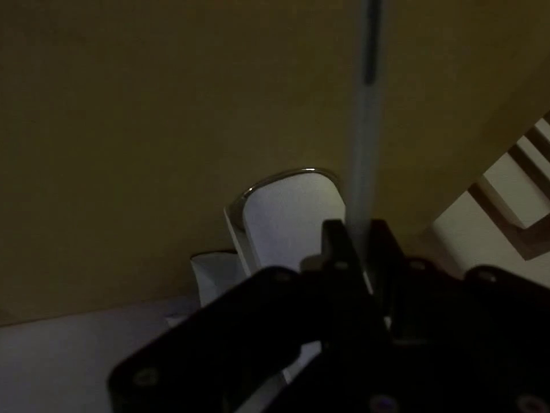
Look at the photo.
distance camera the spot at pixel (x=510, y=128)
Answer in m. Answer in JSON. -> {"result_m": 0.52}
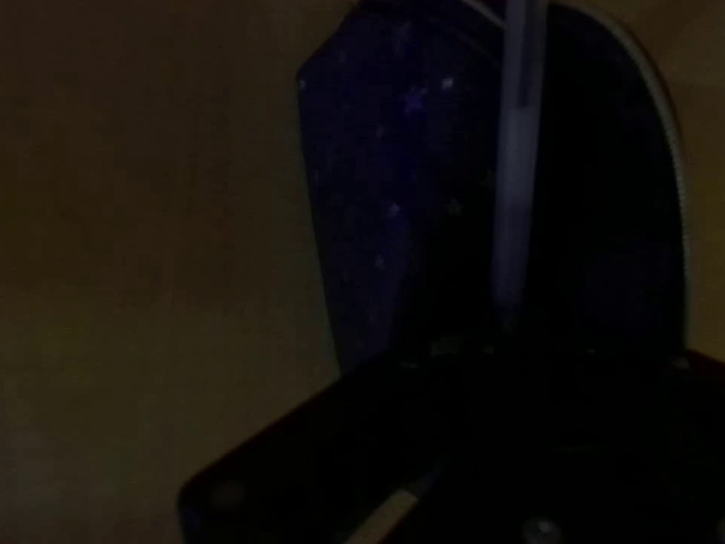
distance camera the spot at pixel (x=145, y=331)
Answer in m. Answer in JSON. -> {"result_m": 0.22}
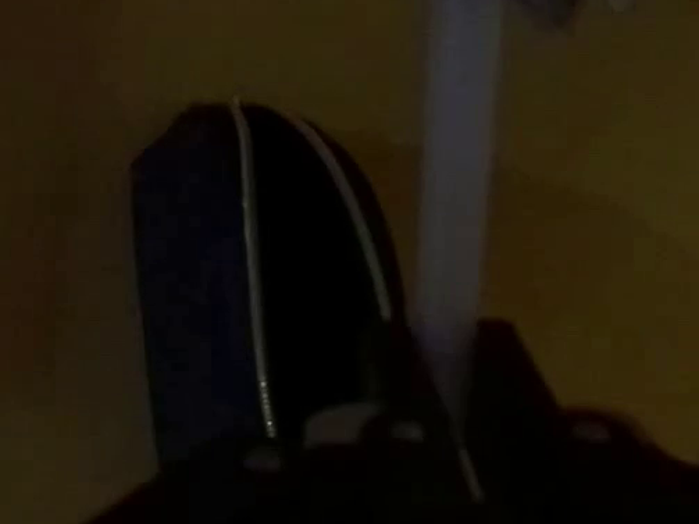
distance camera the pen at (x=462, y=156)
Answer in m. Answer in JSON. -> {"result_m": 0.16}
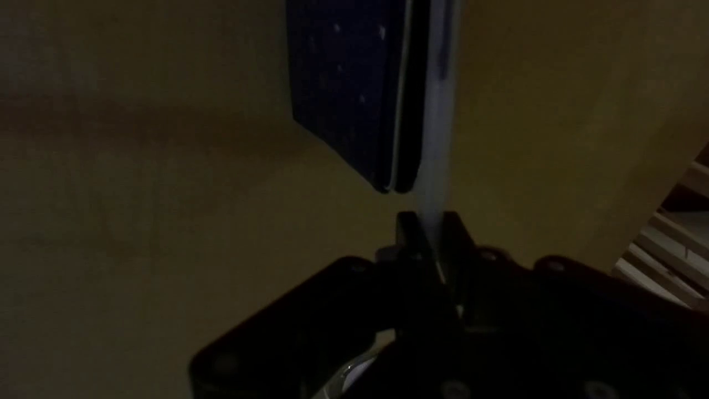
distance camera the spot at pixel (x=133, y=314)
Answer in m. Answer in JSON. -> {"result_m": 0.35}
